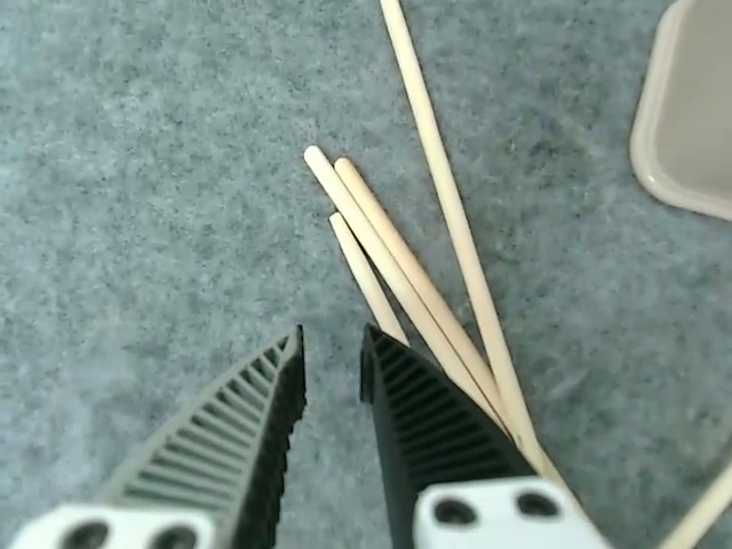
the point at [528, 113] z distance from camera (mm):
167
the point at [357, 29] / the grey mat located at [138, 172] distance (mm):
83
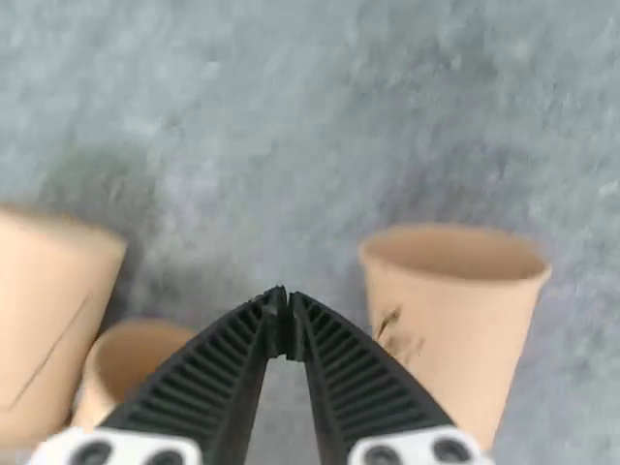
the cup located at [456, 301] z distance from camera (mm):
155
the point at [415, 337] / the point at [252, 74] distance (mm):
138
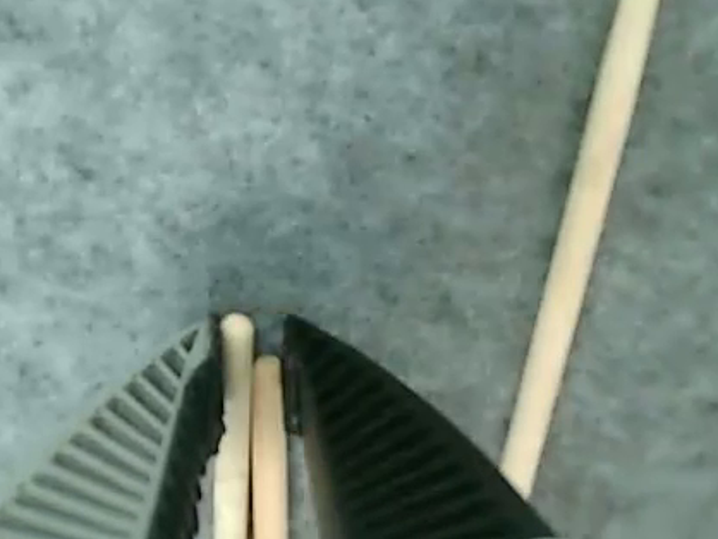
the spare stick located at [591, 186] z distance from camera (mm):
114
the spare stick located at [591, 186] / the point at [406, 330] distance (mm):
35
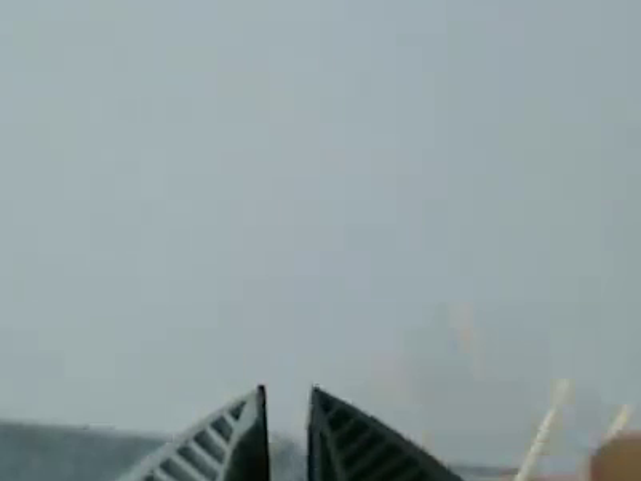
the point at [376, 29] z distance from camera (mm):
404
the point at [411, 366] / the point at [59, 205] distance (mm):
256
